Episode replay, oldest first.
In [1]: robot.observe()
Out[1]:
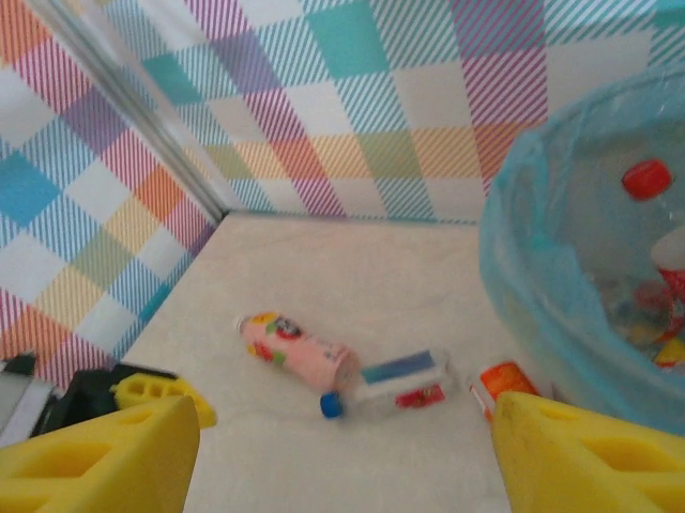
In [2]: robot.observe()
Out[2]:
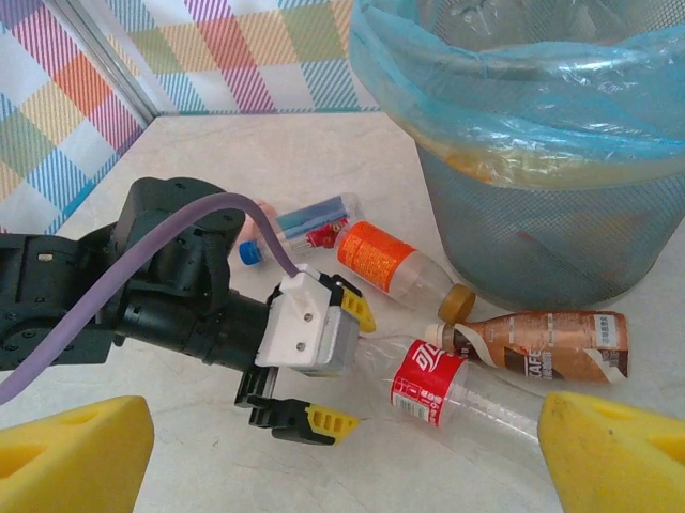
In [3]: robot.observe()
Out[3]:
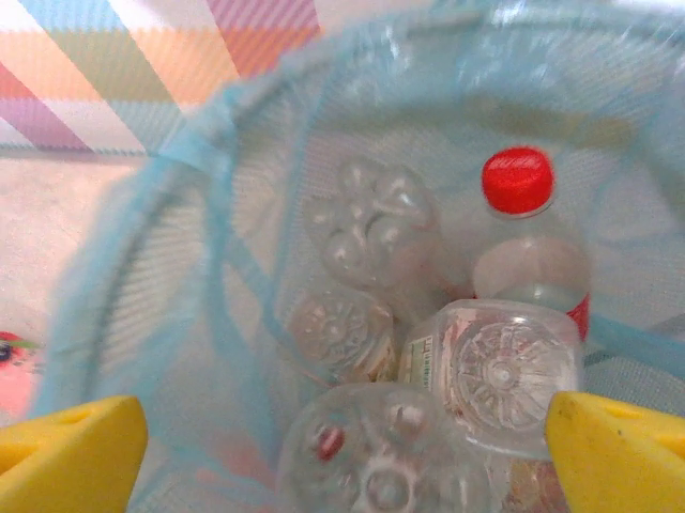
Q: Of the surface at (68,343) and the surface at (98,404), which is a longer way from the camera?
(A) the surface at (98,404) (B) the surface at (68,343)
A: (B)
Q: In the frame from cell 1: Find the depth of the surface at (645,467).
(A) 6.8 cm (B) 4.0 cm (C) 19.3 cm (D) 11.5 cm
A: (A)
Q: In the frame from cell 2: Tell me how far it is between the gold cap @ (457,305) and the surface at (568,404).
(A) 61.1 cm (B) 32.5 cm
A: (B)
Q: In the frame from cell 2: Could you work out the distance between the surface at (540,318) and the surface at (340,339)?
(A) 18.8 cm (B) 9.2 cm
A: (A)
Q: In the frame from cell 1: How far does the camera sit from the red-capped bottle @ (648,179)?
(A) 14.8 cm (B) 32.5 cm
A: (B)
